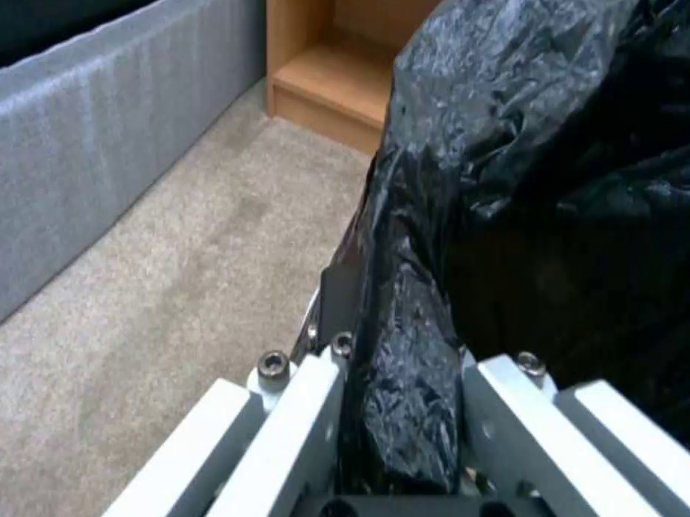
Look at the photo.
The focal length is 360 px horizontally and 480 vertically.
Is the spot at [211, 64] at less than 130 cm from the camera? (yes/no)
Yes
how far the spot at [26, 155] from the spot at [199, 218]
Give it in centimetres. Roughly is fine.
21 cm
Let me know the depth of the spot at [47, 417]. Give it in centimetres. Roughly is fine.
36 cm
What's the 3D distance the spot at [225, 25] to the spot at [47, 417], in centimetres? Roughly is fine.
52 cm
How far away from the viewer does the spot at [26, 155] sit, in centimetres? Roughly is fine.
38 cm
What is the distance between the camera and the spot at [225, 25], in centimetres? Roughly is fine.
64 cm
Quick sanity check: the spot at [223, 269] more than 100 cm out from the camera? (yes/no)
No
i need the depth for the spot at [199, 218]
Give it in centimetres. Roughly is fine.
55 cm
